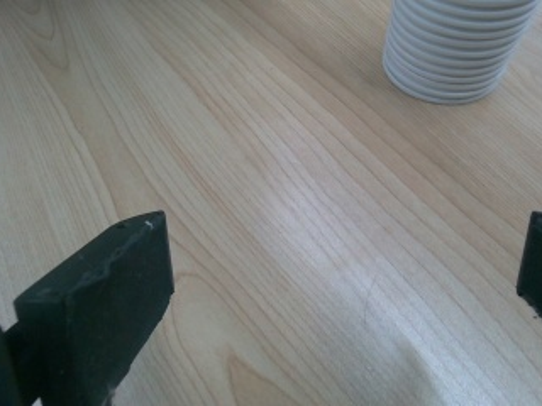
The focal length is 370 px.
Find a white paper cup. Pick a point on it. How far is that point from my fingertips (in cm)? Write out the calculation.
Where the fingertips would meet: pixel (340, 224), depth ≈ 11.2 cm
White paper cup: pixel (453, 38), depth ≈ 17.8 cm
Ahead = object depth − fingertip depth = 17.8 − 11.2 = 6.6 cm
Right of the fingertips ≈ 6.0 cm
Down from the fingertips ≈ -8.7 cm
Total distance = √(ahead² + right² + down²) = √(6.6² + 6.0² + (-8.7)²) = 12.5 cm
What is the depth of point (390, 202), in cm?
17.7
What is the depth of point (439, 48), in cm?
18.5
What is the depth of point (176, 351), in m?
0.141
